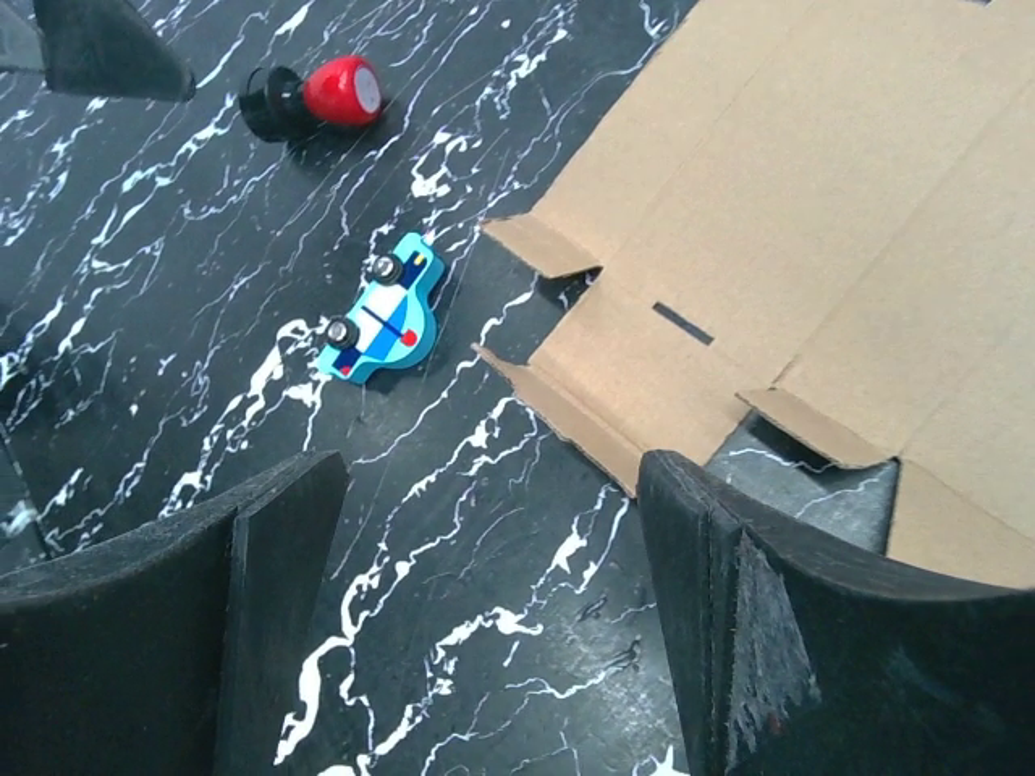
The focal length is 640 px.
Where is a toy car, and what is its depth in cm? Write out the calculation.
Pixel: (390, 330)
Edge pixels: (348, 379), (437, 256)
Apparent size = sqrt((437 - 348)^2 + (379 - 256)^2) = 152 px
Real size ≈ 7.3 cm
Distance from the camera = focal length * real size / apparent size = 640 * 7.3 / 152 = 30.7 cm
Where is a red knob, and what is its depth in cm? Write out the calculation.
Pixel: (343, 89)
Edge pixels: (307, 106), (378, 82)
Apparent size = sqrt((378 - 307)^2 + (106 - 82)^2) = 75 px
Real size ≈ 4.2 cm
Distance from the camera = focal length * real size / apparent size = 640 * 4.2 / 75 = 35.8 cm
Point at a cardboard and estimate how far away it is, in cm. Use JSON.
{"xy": [799, 202], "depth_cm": 26.0}
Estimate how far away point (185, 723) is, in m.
0.086
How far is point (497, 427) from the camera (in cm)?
28.8
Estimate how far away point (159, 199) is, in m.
0.432
